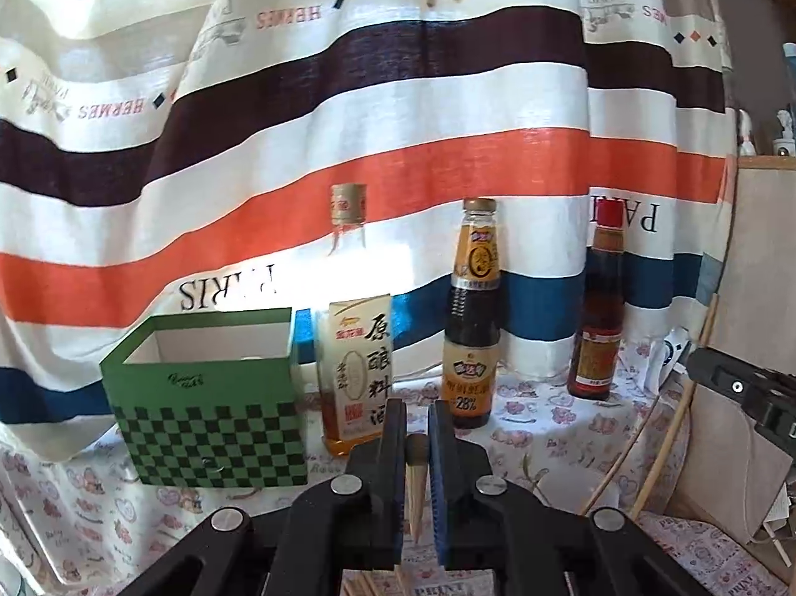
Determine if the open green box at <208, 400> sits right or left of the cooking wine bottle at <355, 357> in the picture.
left
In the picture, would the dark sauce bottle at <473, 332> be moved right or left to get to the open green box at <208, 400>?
left
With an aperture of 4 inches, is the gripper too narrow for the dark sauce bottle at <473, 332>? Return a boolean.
False
